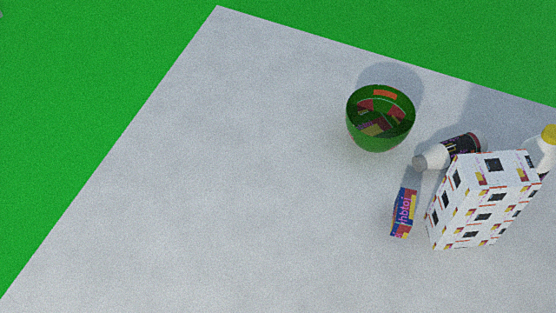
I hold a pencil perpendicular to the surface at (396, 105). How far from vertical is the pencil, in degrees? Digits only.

77

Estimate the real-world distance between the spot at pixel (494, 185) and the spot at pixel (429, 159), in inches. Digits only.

8.4

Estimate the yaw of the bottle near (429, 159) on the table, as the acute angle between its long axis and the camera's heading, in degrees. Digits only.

66

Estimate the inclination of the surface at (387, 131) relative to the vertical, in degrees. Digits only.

90

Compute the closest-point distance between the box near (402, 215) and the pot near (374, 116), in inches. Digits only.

3.4

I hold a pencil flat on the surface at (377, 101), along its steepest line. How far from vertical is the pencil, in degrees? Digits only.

16

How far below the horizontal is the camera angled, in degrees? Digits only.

56

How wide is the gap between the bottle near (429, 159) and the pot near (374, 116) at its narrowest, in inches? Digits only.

1.3

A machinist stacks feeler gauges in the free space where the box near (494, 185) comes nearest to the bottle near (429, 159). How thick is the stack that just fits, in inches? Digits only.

3.1

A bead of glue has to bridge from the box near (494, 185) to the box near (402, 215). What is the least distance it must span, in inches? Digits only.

0.9

